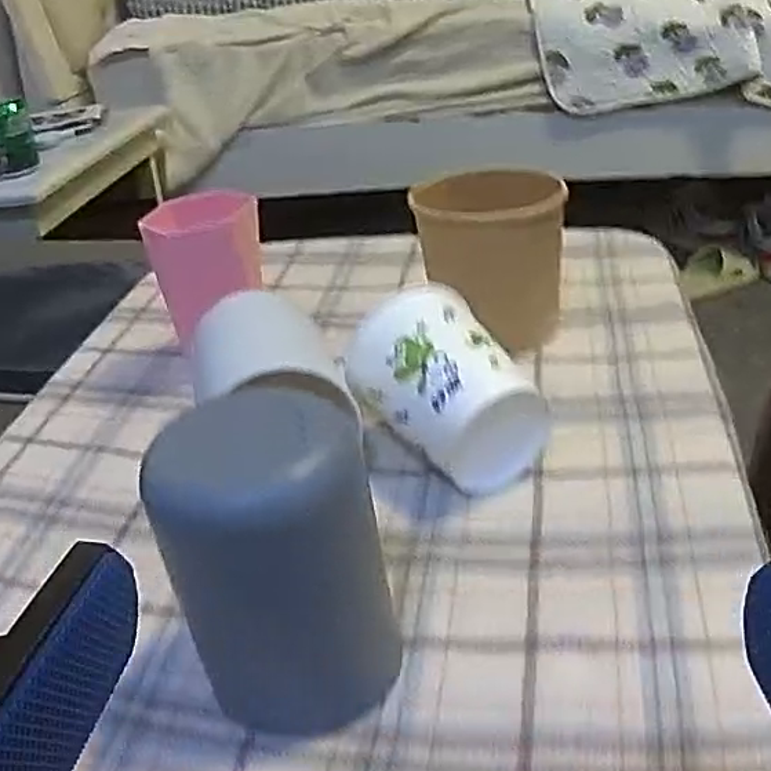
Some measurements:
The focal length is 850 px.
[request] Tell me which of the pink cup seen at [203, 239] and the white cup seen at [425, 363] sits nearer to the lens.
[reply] white cup
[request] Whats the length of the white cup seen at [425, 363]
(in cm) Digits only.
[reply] 9.8
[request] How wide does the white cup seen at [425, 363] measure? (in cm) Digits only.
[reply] 5.7
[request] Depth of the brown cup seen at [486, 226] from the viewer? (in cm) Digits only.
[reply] 43.8
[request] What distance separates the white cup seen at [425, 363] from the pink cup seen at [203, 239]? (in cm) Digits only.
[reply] 15.8
